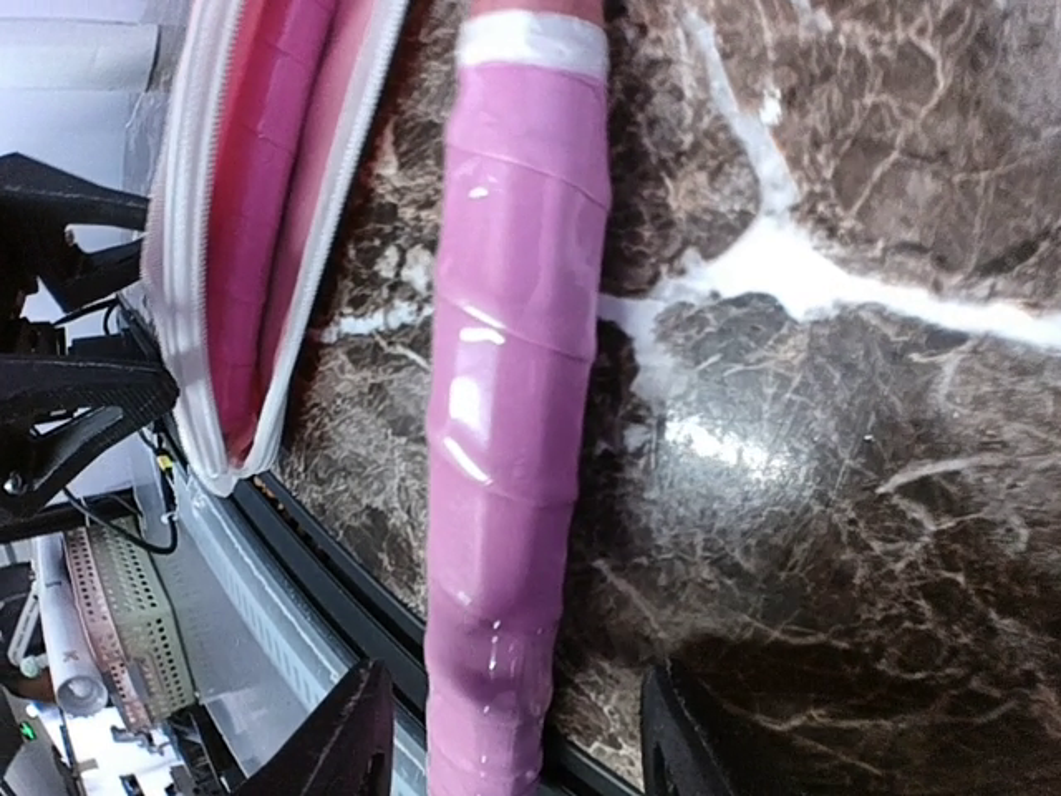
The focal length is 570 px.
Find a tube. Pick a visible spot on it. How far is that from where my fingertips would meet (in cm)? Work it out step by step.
Where the fingertips would meet: at (517, 687), depth ≈ 9.4 cm
Tube: at (528, 189), depth ≈ 7.6 cm
Forward = object depth - fingertip depth = 7.6 - 9.4 = -1.8 cm
Right of the fingertips ≈ 0.1 cm
Down from the fingertips ≈ -8.1 cm
Distance = √(forward² + right² + down²) = √((-1.8)² + 0.1² + (-8.1)²) = 8.3 cm
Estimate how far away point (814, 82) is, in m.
0.064
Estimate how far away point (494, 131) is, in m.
0.075
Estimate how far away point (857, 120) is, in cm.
6.1
